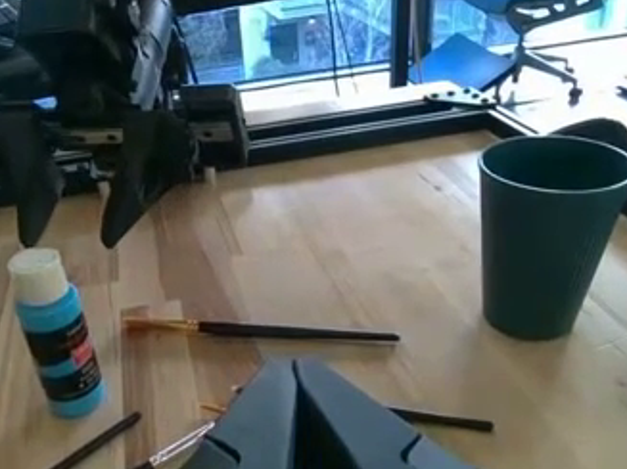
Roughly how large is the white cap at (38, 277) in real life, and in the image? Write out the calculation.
Real span ≈ 3.0 cm
Edge pixels: (31, 249), (45, 303)
Span in the image = √((45 - 31)² + (303 - 249)²) = 56 px
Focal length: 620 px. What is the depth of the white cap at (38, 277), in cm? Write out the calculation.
Depth = focal length · real span / span in the image = 620 · 3.0 / 56 = 33.2 cm
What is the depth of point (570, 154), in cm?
37.2
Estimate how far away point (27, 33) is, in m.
0.33
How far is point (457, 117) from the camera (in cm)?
67.2
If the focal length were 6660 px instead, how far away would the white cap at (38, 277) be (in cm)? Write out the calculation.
Depth = focal length · real span / span in the image = 6660 · 3.0 / 56 = 356.8 cm
